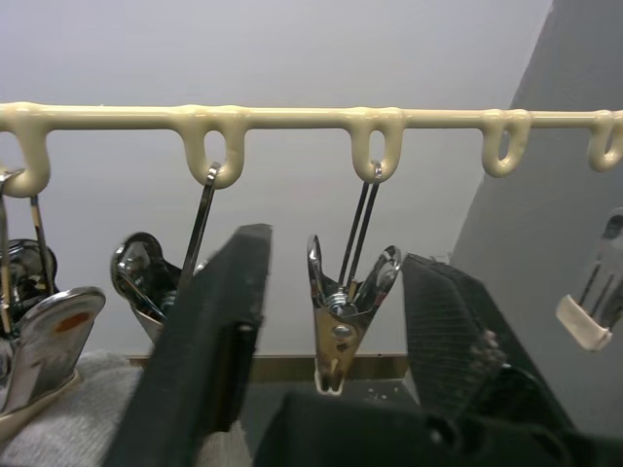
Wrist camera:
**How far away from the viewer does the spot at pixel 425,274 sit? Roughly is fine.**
0.10 meters

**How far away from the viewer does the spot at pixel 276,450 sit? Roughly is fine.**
0.05 meters

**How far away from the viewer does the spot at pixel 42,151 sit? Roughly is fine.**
0.14 meters

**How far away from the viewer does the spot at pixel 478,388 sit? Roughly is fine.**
0.07 meters

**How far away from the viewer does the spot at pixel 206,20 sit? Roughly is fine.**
0.68 meters

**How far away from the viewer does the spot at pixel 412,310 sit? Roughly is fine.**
0.10 meters

